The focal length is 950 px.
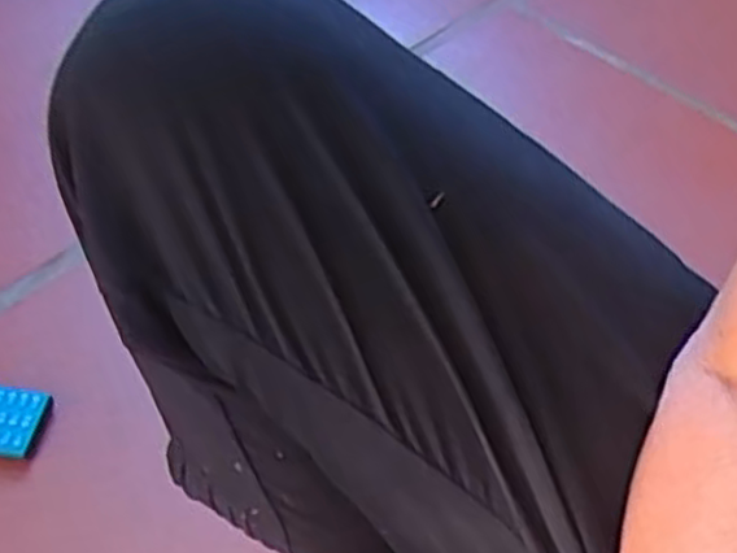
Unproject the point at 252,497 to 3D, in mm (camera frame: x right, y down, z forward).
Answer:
(-41, 79, 337)

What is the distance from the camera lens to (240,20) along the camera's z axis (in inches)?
10.81

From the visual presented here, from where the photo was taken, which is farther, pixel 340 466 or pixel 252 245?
pixel 340 466

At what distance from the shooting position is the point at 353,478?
1.023 ft

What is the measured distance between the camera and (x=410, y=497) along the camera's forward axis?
1.015 feet

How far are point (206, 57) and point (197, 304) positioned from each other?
0.07 m

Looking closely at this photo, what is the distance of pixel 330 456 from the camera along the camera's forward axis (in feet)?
1.00

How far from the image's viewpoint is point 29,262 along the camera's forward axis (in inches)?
34.88

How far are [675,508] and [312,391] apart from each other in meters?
0.11

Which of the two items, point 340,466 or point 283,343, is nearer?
point 283,343

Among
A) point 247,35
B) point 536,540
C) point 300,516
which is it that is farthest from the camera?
point 300,516

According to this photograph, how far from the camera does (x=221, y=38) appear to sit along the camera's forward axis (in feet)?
0.88

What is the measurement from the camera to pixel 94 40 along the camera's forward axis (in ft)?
0.93

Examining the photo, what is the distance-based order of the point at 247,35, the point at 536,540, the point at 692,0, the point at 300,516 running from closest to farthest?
the point at 247,35, the point at 536,540, the point at 300,516, the point at 692,0

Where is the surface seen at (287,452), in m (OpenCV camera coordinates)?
(-0.027, 0.059, 0.319)

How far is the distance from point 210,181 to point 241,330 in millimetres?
44

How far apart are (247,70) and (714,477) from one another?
0.18 meters

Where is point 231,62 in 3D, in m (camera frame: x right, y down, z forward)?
(-0.039, -0.061, 0.268)

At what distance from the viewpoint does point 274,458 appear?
1.052ft

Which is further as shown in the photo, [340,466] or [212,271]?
[340,466]

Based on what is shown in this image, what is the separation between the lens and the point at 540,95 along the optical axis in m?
1.00

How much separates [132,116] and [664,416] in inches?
7.41

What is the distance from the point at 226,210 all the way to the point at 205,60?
0.141 feet
